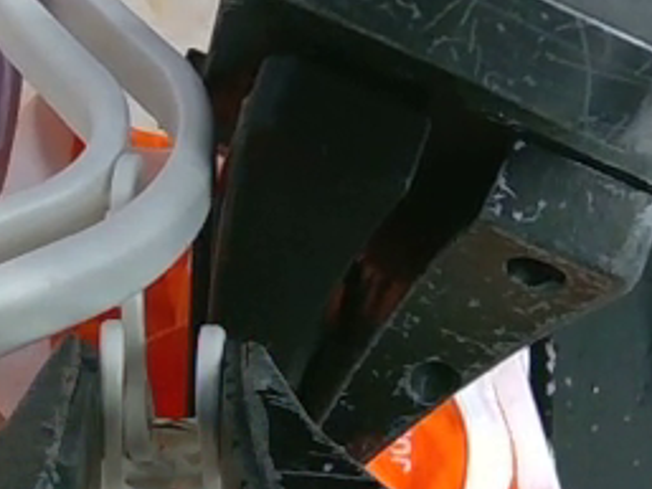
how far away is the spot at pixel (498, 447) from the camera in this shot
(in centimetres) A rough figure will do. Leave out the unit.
37
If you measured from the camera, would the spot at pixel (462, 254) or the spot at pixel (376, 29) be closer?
spot at pixel (376, 29)
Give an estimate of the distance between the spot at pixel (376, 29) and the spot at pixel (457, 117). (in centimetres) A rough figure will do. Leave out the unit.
5
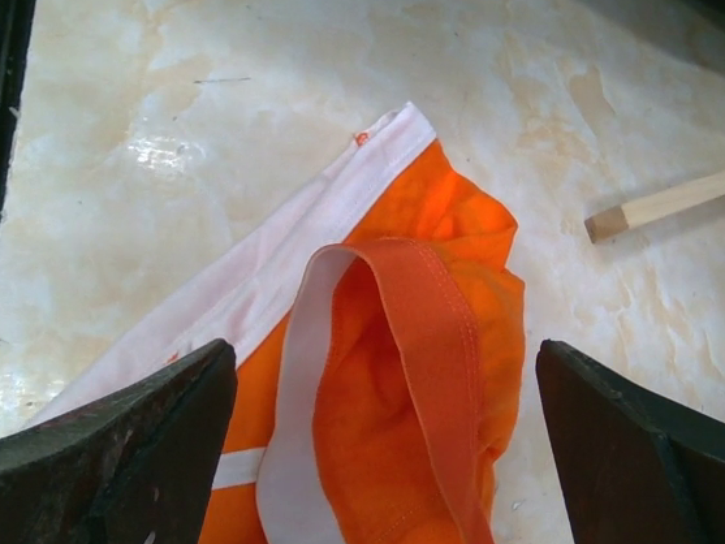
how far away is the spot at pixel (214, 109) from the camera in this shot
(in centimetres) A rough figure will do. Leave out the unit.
20
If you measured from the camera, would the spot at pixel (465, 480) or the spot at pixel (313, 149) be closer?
spot at pixel (465, 480)
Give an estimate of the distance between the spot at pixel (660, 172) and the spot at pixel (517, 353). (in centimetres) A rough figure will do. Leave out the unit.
18
